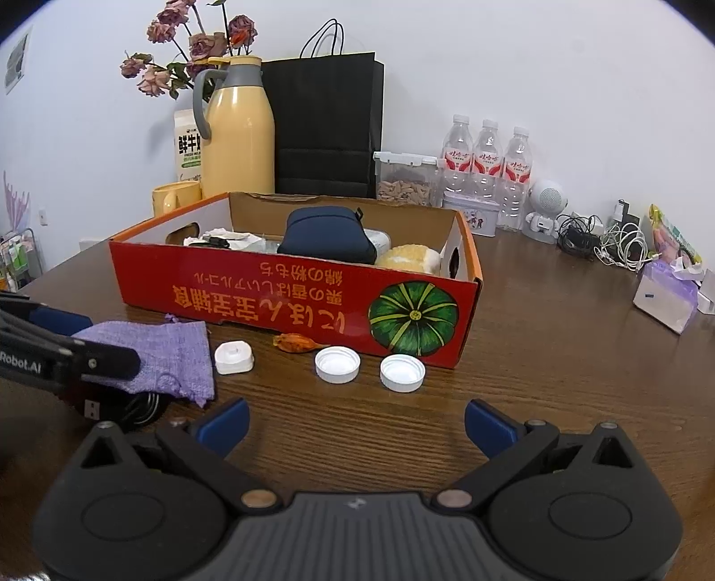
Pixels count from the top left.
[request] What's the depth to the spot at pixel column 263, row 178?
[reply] 0.533 meters.
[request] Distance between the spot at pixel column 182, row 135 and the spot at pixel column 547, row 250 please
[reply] 0.761 meters.
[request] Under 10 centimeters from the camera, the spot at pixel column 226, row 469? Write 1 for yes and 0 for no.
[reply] 1
